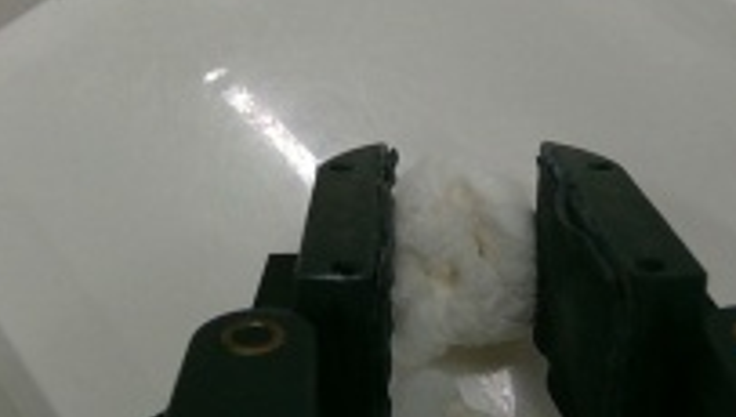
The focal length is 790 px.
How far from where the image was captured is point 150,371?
11.5cm

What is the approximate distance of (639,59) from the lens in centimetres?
12.9

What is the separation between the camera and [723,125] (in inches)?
4.82

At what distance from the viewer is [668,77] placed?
12.7 cm

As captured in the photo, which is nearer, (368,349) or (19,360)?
(368,349)

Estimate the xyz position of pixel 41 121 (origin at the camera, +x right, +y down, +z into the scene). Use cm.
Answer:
(-5.6, -1.5, 13.7)

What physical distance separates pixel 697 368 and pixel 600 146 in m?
0.062

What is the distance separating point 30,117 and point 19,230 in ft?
0.070

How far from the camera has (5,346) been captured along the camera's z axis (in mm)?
120

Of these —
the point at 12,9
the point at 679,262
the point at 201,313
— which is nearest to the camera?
the point at 679,262

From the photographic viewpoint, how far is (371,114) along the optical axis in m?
0.130

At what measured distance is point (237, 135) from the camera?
131 mm

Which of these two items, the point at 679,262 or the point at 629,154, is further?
the point at 629,154

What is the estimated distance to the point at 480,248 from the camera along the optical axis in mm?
90

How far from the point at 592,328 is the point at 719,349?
13 millimetres

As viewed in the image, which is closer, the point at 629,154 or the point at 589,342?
the point at 589,342

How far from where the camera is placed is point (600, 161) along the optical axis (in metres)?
0.089

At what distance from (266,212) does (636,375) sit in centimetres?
6.9

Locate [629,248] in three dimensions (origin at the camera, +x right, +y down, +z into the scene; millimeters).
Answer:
(24, 4, 72)

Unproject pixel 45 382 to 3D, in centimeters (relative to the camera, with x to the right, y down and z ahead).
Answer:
(-4.6, 2.5, 11.6)

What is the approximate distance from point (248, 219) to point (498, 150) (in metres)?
0.041

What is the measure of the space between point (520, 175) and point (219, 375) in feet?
0.213

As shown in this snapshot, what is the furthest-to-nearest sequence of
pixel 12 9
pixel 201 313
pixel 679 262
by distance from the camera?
1. pixel 12 9
2. pixel 201 313
3. pixel 679 262
